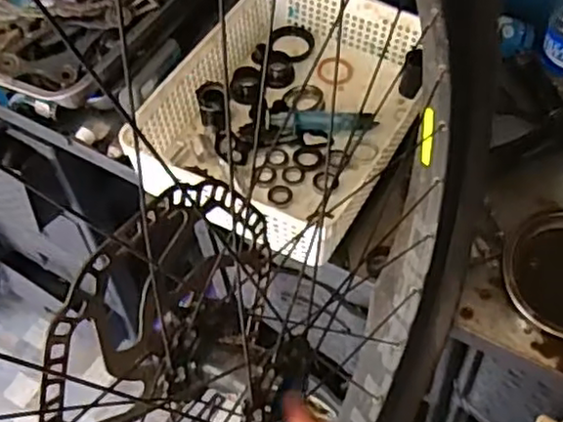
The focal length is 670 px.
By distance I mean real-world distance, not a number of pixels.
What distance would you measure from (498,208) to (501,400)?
0.727ft

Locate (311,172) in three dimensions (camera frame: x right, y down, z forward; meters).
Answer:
(0.034, -0.042, 0.744)

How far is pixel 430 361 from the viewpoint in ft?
2.082

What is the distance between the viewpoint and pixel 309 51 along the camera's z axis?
85.1 centimetres

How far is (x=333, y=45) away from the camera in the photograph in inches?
32.75

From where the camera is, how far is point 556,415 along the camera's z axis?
2.321 ft

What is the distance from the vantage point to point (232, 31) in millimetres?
803

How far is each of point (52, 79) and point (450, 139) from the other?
459 millimetres

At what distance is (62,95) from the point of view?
2.486ft

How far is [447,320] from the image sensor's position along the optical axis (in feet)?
2.084

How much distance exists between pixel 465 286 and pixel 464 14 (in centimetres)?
30.0

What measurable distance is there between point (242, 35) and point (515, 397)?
0.527 meters

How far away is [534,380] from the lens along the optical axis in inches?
27.63

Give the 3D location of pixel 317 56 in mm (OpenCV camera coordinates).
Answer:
(46, -193, 843)

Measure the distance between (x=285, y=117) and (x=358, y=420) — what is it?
34.8 cm

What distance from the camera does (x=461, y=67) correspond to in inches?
20.36

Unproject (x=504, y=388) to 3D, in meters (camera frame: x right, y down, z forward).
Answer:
(0.253, 0.200, 0.746)
